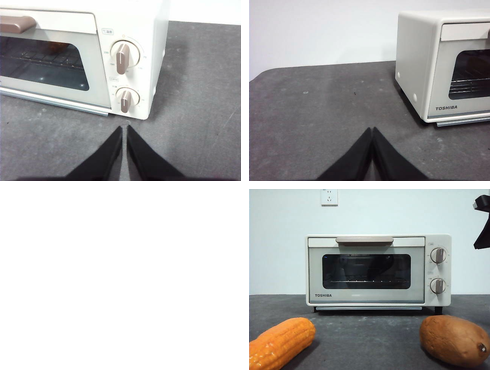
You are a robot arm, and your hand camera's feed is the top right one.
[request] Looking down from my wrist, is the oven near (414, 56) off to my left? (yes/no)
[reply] No.
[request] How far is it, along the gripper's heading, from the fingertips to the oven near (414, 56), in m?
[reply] About 0.230 m.
